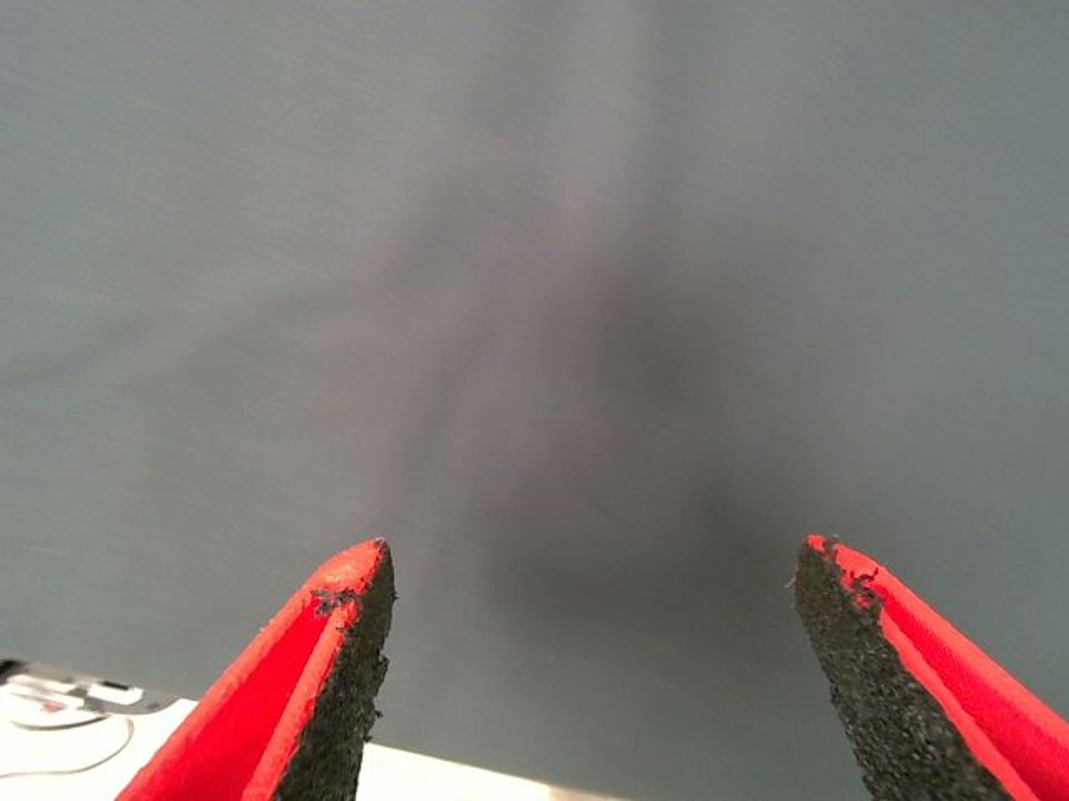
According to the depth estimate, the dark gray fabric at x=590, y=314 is 16.1 cm from the camera.
